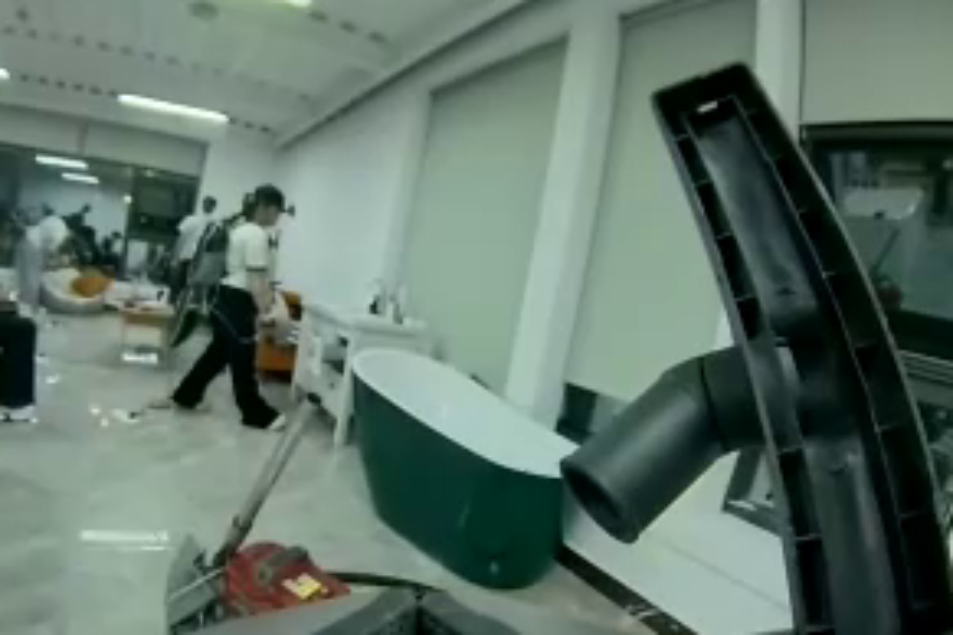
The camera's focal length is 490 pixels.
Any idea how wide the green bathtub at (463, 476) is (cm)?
Just about 98.9cm.
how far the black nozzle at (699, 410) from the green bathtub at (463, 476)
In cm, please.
Somewhere around 164.6cm.
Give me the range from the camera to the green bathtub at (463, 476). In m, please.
About 1.733m.
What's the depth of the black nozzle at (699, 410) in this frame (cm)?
It's about 14.9cm away.
